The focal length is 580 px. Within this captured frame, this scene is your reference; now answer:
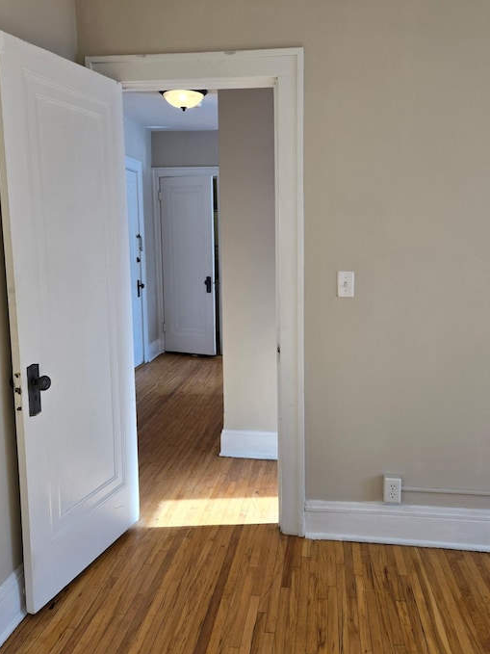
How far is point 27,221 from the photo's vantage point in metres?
2.06

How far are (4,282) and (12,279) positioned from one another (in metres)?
0.12

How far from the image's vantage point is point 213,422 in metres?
4.51

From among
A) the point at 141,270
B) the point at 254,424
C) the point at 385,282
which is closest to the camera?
the point at 385,282

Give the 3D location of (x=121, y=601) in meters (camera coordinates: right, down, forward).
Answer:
(-0.49, 1.09, 2.34)

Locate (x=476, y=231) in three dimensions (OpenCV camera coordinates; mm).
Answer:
(988, -408, 2478)

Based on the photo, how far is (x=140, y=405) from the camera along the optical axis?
4.95 m

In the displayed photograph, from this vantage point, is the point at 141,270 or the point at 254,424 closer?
the point at 254,424

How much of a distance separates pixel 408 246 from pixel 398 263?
9cm

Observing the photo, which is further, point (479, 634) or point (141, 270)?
point (141, 270)

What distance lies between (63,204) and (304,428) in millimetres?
1447

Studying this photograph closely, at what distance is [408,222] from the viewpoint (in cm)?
252

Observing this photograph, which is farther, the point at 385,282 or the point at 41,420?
the point at 385,282

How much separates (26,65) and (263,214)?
1.83 meters

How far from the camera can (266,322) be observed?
3.70 m

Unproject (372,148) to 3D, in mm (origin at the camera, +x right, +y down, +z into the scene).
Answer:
(548, -769, 2488)

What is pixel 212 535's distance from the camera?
282 cm

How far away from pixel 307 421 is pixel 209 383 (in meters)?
2.97

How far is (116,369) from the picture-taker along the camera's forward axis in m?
2.70

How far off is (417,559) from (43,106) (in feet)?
7.94

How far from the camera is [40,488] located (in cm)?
219

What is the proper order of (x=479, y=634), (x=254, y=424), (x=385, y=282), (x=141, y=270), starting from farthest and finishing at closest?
(x=141, y=270), (x=254, y=424), (x=385, y=282), (x=479, y=634)

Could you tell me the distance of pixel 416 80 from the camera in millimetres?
2421
